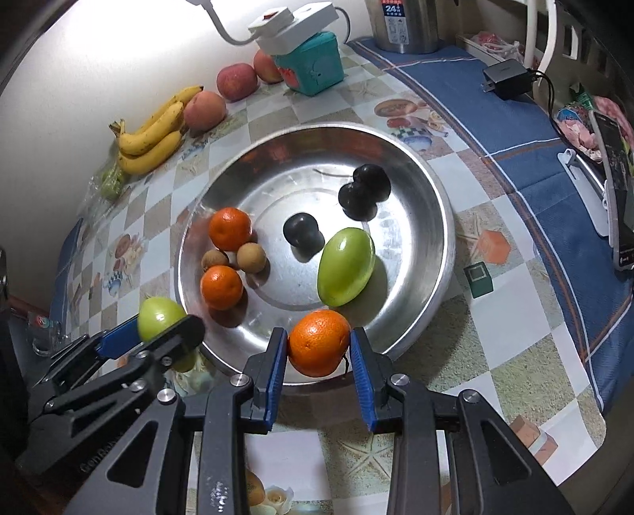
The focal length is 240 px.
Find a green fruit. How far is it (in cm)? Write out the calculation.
Location: (346, 265)
Edge pixels: (339, 305), (353, 228)
Size in the image = √((353 - 339)² + (305 - 228)²) = 78 px
Actual size ≈ 5.2 cm
Depth = focal length × actual size / size in the image = 240 × 5.2 / 78 = 16.0 cm
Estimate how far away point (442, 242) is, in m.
0.141
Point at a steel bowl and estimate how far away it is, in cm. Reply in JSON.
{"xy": [296, 170], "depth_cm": 23.1}
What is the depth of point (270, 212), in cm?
22.6
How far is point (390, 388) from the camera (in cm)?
7.2
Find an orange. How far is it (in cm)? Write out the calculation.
Location: (320, 338)
Edge pixels: (293, 329), (343, 354)
Size in the image = √((343 - 293)² + (354 - 329)²) = 56 px
Actual size ≈ 2.8 cm
Depth = focal length × actual size / size in the image = 240 × 2.8 / 56 = 12.0 cm
